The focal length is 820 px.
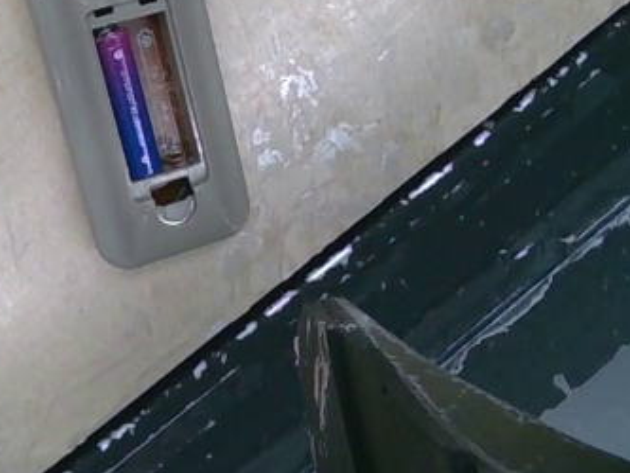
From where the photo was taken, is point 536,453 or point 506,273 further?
point 506,273

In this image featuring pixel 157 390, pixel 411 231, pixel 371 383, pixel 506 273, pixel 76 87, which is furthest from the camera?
pixel 506 273

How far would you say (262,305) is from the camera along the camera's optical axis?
0.282 meters

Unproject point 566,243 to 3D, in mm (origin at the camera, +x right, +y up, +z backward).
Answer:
(92, -2, -322)

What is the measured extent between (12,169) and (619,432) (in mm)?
264

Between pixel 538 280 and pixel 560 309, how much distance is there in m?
0.016

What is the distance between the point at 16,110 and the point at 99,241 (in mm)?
46

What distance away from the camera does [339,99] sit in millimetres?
272

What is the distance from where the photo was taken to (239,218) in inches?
9.77

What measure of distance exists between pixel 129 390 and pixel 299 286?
0.068m

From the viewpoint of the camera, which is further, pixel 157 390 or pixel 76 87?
pixel 157 390

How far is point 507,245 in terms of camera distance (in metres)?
0.314

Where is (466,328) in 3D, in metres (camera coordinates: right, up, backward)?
(0.054, -0.033, -0.315)

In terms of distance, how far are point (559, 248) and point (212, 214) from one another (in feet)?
0.473

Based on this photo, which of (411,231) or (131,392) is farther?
(411,231)

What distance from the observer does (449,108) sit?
29.0 centimetres

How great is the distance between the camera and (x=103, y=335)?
26.1cm

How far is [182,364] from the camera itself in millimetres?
277

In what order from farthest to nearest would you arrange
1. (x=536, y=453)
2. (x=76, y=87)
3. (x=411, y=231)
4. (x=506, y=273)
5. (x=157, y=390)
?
1. (x=506, y=273)
2. (x=411, y=231)
3. (x=157, y=390)
4. (x=76, y=87)
5. (x=536, y=453)

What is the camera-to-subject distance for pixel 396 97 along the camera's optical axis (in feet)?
0.920

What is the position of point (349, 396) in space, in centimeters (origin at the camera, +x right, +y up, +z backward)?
(0.5, -2.6, -13.6)

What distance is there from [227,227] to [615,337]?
0.576 ft

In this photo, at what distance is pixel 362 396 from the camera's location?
0.418ft
